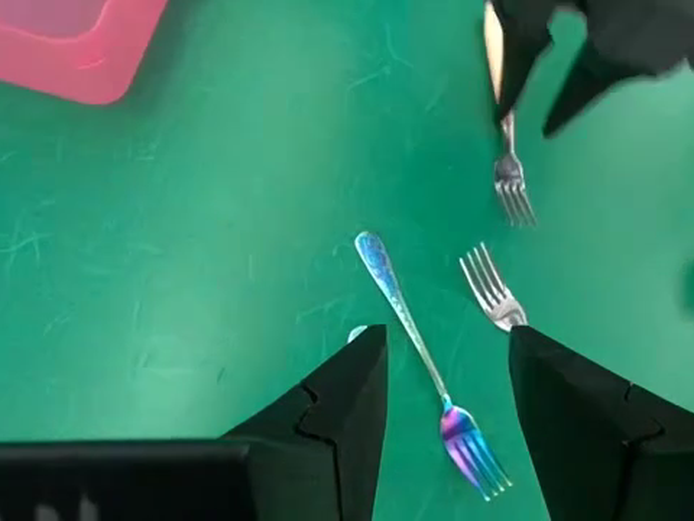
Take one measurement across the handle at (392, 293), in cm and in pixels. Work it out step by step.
Real size ~ 12.1 cm
Edges: (362, 231), (446, 400)
Size in pixels = sqrt((446 - 362)**2 + (400 - 231)**2) = 189 px
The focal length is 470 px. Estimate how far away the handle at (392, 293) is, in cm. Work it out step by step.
Depth = focal length * real size / size in pixels = 470 * 12.1 / 189 = 30.1 cm
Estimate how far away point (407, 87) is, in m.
0.35
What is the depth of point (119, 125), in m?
0.29
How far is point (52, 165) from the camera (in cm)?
27.5
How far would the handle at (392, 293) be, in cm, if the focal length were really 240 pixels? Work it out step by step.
Depth = focal length * real size / size in pixels = 240 * 12.1 / 189 = 15.4 cm
